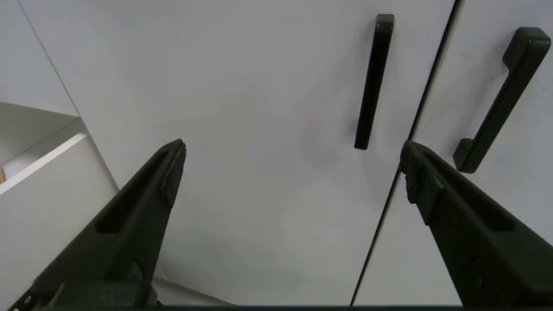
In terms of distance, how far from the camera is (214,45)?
0.248 m

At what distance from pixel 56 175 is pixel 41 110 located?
9.7cm

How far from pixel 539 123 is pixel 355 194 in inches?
6.15

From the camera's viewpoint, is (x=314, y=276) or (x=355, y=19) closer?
(x=355, y=19)

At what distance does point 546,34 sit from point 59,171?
0.502 m

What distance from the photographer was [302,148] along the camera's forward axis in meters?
0.284

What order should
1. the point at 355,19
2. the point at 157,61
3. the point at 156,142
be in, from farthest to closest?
1. the point at 156,142
2. the point at 157,61
3. the point at 355,19

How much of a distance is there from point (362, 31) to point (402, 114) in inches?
2.89

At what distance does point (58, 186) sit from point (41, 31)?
7.72 inches

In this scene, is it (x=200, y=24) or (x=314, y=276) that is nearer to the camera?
(x=200, y=24)

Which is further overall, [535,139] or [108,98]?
[108,98]

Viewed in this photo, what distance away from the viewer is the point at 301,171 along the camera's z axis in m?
0.305

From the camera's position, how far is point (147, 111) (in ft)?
1.073

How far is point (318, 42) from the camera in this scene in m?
0.218

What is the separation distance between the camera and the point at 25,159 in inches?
19.41

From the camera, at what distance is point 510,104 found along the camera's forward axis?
172 mm

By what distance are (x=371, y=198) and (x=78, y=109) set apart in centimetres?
37.5

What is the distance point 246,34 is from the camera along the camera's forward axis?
23.3 cm

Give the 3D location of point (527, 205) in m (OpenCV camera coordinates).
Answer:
(0.217, 0.042, 0.236)

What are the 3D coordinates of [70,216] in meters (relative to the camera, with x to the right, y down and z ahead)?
(-0.296, 0.090, 0.413)

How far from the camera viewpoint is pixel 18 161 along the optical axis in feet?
1.657

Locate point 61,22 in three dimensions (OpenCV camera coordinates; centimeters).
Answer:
(-21.2, -13.5, 28.4)

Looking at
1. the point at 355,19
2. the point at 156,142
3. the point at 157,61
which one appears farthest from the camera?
the point at 156,142
